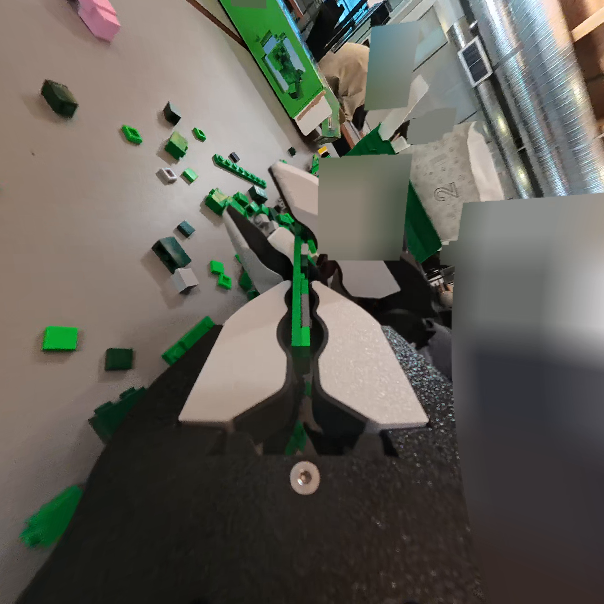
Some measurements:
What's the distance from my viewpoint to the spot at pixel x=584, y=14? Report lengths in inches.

126.1 inches.

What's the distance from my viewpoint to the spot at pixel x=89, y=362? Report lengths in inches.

3.6 inches.

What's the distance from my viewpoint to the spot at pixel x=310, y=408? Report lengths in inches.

6.7 inches.

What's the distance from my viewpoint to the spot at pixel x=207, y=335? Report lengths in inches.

3.5 inches.

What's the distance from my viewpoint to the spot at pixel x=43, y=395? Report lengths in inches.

3.1 inches.

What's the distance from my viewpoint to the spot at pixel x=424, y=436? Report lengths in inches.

2.4 inches.

